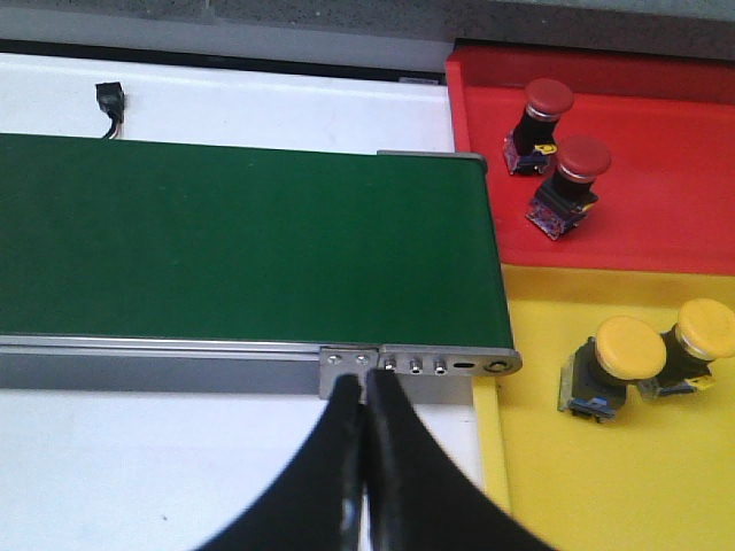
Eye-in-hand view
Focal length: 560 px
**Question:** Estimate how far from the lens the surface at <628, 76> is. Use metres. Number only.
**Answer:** 0.547

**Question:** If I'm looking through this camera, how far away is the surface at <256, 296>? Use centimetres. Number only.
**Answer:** 32.7

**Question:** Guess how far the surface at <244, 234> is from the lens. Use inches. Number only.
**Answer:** 13.8

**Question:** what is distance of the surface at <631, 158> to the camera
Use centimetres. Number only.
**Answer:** 51.6

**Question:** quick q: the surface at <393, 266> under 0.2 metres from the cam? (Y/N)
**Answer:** N

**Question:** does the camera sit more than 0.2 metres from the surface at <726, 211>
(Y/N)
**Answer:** Y

